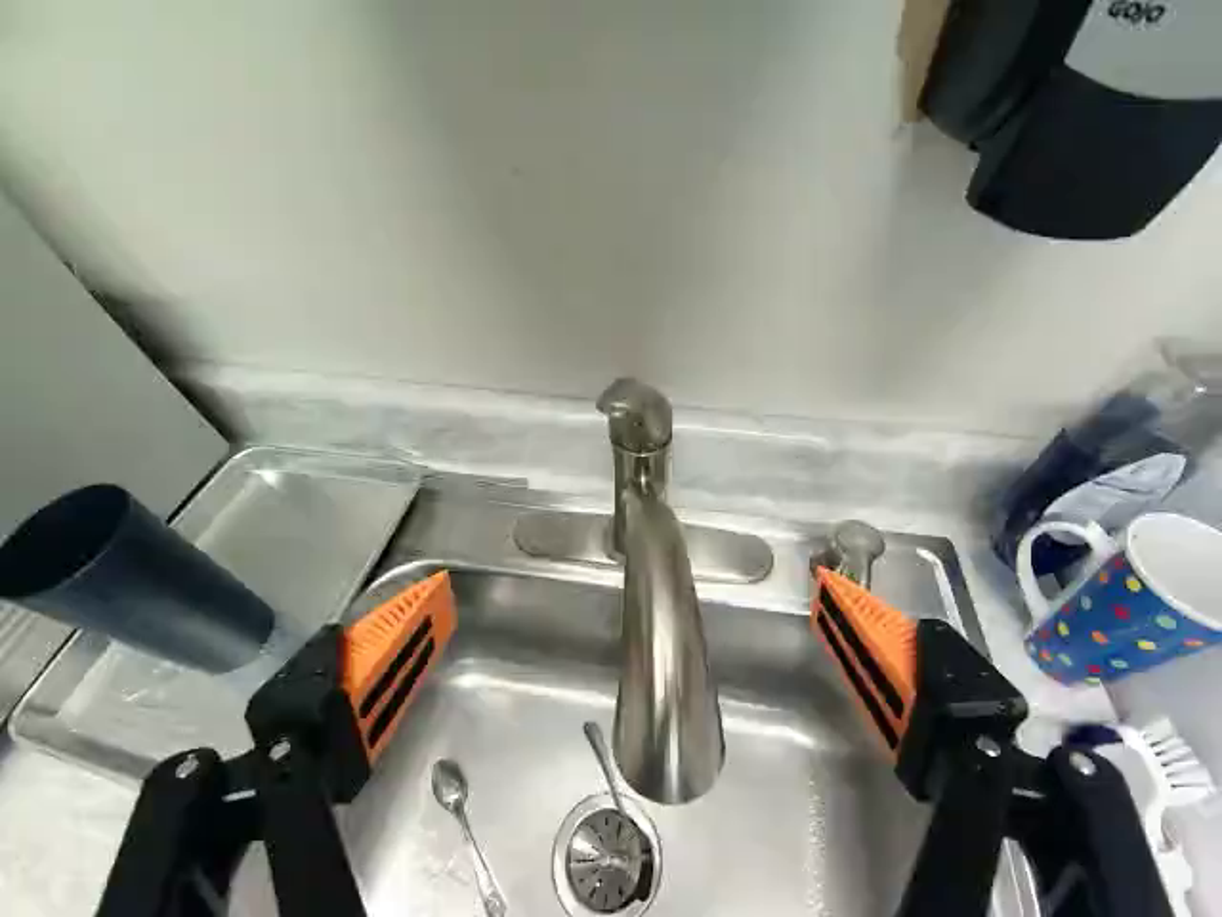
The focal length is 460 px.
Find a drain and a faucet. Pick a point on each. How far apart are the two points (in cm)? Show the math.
Drain: at (604, 851), depth ≈ 48.4 cm
Faucet: at (669, 740), depth ≈ 19.0 cm
Gap across the image ≈ 29.3 cm
Depth gap = 48.4 − 19.0 = 29.4 cm
Straight-line distance = √(gap across the image² + depth gap²) = √(29.3² + 29.4²) = 41.5 cm
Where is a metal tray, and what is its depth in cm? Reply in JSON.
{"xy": [298, 520], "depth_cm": 49.9}
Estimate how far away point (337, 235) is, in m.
0.376
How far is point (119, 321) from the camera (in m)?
0.489
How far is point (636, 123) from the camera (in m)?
0.287
